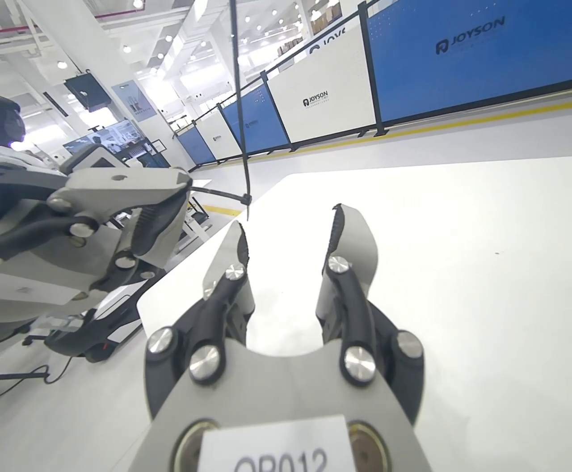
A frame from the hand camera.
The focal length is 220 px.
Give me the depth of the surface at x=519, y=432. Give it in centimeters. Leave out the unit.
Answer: 14.1
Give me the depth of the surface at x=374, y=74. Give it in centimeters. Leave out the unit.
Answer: 201.7
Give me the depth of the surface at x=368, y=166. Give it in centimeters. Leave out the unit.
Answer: 187.3
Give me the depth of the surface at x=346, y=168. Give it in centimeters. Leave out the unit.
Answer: 203.0
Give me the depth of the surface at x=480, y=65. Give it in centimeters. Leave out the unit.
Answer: 158.1
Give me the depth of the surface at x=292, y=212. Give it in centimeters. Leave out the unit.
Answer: 51.0
